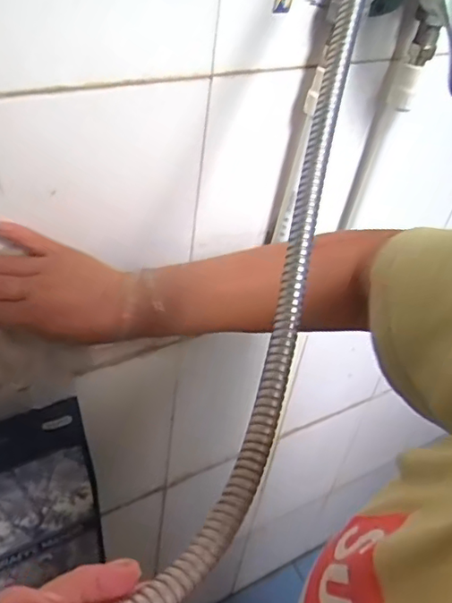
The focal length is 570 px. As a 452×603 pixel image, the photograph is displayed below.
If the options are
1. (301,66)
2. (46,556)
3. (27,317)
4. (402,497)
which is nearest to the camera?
(402,497)

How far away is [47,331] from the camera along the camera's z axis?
43.5 centimetres

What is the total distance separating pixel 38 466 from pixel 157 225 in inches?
10.35

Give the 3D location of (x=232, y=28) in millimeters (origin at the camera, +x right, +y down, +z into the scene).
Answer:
(5, -217, 438)

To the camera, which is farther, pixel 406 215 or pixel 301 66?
pixel 406 215

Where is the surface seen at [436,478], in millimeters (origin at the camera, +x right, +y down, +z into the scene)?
(101, 85, 286)

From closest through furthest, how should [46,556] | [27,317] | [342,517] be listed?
[27,317] → [46,556] → [342,517]

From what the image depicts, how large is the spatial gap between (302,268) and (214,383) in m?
0.42

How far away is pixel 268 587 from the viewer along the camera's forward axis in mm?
1324

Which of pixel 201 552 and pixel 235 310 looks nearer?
pixel 201 552

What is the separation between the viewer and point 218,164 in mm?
577

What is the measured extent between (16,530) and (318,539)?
0.93 meters

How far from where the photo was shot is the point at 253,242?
1.998 ft

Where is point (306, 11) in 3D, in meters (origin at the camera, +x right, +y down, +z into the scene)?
(0.067, -0.242, 0.462)

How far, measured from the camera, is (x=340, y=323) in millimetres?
462

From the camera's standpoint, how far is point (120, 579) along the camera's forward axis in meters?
0.23

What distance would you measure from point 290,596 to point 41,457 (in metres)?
0.98

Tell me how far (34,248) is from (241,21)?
24.3cm

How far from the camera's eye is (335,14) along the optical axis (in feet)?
1.45

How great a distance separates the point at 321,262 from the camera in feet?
1.44

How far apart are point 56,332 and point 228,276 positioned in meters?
0.14

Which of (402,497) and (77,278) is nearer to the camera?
(402,497)

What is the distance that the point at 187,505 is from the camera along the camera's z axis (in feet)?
3.00
